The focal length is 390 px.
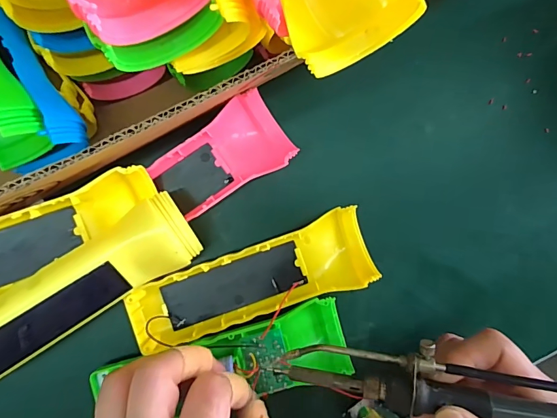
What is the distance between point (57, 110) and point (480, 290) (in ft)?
0.947

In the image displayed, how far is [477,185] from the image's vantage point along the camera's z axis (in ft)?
0.926

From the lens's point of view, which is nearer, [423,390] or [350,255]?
[423,390]

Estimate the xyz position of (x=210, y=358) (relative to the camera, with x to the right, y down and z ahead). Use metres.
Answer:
(-0.037, 0.081, 0.221)

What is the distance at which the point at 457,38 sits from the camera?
27.6cm

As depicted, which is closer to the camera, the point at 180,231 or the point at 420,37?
the point at 180,231

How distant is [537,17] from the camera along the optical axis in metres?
0.277

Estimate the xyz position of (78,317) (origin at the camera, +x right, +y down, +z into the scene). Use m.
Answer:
(-0.113, 0.061, 0.233)

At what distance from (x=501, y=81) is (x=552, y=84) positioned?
40mm

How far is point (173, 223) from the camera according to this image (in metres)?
0.227

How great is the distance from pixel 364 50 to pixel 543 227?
8.39 inches

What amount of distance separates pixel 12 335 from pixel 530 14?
1.300 feet

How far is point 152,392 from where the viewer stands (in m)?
0.193

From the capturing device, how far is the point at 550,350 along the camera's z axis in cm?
27.6

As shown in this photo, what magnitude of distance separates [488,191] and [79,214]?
27.6cm

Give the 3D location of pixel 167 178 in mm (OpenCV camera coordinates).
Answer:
(-74, -21, 265)

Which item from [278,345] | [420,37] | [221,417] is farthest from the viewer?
[420,37]

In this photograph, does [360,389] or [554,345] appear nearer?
[360,389]

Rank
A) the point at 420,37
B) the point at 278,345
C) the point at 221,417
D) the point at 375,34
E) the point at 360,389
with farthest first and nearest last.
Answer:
the point at 420,37 > the point at 278,345 > the point at 360,389 > the point at 221,417 > the point at 375,34

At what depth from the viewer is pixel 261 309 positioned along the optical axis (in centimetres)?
25.2

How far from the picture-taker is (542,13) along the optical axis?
27.8 centimetres

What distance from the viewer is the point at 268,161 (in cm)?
26.5
